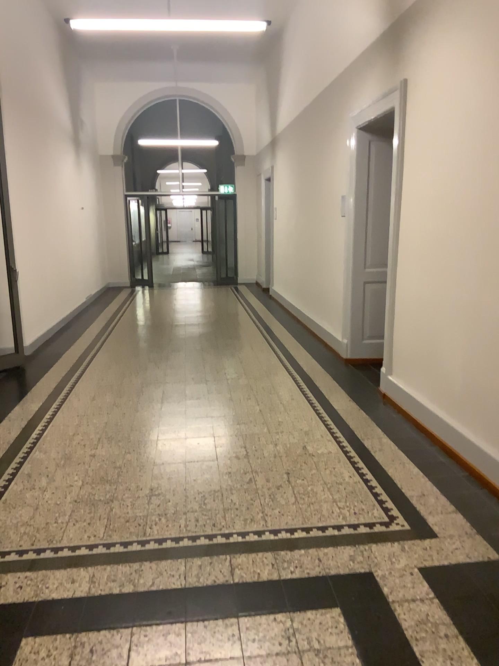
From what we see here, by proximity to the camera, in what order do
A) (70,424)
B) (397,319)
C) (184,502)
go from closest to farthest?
(184,502) → (70,424) → (397,319)

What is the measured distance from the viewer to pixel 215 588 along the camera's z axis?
2277mm

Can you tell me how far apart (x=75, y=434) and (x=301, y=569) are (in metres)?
2.11

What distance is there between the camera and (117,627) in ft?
6.76

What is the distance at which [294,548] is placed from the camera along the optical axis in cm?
254

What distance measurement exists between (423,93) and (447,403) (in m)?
2.14

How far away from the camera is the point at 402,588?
226 cm

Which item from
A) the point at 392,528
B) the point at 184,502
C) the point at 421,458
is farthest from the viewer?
the point at 421,458

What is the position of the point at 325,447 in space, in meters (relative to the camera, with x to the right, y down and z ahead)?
(0.50, 0.80, 3.64)

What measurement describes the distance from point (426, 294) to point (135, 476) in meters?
2.31

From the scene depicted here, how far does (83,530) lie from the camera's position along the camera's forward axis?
2695 mm

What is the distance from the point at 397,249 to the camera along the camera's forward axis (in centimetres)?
440

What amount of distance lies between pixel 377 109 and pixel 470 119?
1797 millimetres

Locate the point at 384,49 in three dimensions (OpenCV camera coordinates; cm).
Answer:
(114, -231, 461)

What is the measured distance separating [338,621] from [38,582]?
124cm

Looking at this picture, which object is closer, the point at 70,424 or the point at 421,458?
the point at 421,458

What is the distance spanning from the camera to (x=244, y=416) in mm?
4230

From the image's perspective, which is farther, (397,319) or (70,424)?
(397,319)

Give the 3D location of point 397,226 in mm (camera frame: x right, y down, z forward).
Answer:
(1189, -791, 4395)

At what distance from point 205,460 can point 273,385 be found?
159 cm

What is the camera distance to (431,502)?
2.92 meters

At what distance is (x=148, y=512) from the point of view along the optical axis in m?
2.86
